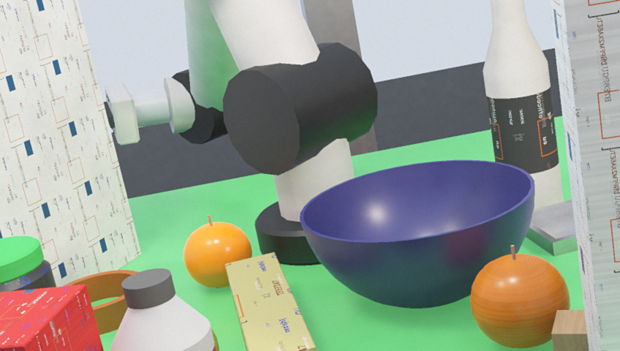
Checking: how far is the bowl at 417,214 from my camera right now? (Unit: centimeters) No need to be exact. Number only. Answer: 85
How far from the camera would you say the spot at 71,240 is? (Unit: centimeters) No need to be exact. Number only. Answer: 90
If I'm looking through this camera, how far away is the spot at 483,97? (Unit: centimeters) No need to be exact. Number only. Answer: 431
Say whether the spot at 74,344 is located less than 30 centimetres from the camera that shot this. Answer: Nope.
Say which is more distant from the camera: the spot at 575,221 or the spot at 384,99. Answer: spot at 384,99
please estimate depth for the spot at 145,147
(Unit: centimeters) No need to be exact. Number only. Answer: 462
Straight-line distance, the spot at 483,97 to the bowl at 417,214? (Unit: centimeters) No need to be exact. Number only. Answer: 355
